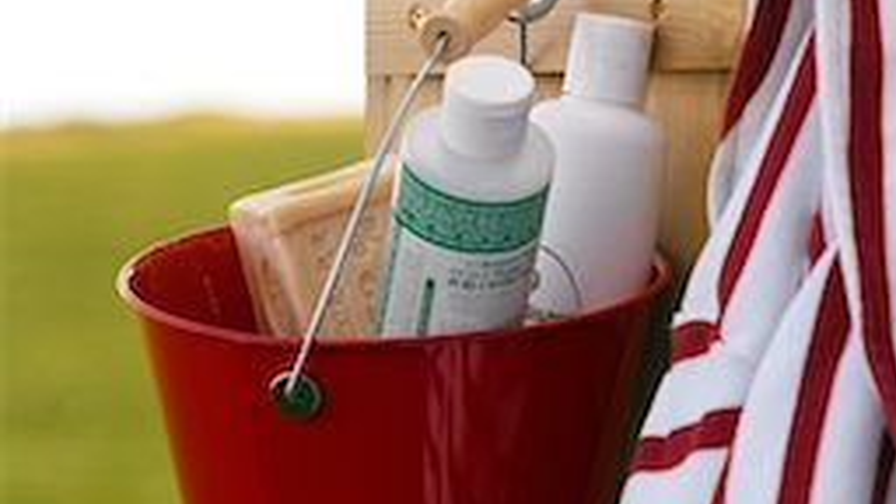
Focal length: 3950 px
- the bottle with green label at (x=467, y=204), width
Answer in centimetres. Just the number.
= 5
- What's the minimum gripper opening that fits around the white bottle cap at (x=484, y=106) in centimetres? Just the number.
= 3
